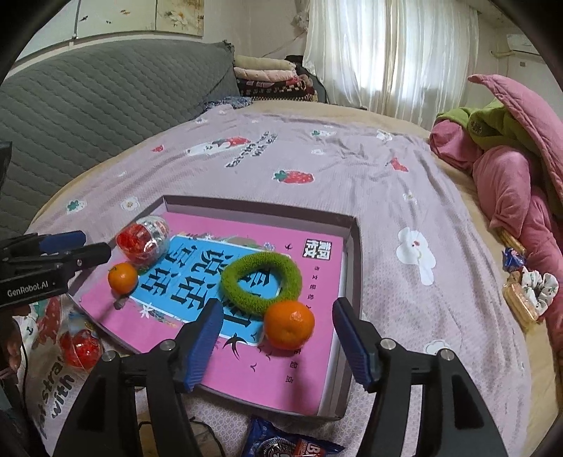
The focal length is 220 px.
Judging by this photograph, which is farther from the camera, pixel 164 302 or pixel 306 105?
pixel 306 105

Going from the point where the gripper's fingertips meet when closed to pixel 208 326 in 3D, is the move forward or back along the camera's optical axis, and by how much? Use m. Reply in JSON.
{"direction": "back", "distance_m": 0.036}

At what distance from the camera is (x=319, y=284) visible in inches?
8.38

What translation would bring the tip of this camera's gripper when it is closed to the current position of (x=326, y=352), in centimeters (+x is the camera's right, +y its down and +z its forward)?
(3.6, 4.9, 2.8)

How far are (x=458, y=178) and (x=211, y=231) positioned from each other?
2.322 feet

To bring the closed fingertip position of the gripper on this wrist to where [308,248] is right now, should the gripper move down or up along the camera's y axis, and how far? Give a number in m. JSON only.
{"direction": "up", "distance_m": 0.033}

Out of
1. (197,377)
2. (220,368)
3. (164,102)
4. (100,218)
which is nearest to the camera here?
(197,377)

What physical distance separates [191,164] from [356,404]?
20.44 inches

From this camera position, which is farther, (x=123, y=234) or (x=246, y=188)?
(x=246, y=188)

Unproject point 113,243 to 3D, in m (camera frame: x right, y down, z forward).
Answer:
(-0.228, -0.004, 0.232)

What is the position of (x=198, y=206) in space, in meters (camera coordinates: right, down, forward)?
(-0.124, -0.060, 0.311)

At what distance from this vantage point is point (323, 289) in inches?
8.20

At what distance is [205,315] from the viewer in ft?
0.319

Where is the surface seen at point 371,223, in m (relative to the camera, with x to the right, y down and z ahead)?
(0.136, -0.034, 0.299)

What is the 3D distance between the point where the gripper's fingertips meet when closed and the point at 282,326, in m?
0.027

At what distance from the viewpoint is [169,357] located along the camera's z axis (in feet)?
0.214

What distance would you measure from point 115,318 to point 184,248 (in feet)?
0.413

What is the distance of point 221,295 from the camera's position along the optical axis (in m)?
0.204

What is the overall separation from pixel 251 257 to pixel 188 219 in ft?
0.502

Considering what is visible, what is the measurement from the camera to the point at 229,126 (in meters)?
0.677

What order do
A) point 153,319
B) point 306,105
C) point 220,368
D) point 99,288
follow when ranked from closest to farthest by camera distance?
point 220,368, point 153,319, point 99,288, point 306,105

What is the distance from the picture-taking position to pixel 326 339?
0.545 ft

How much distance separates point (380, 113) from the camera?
2018mm

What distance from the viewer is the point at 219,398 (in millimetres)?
132

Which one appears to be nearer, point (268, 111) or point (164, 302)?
point (164, 302)

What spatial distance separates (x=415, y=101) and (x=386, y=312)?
284.5cm

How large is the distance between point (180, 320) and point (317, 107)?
53.79 inches
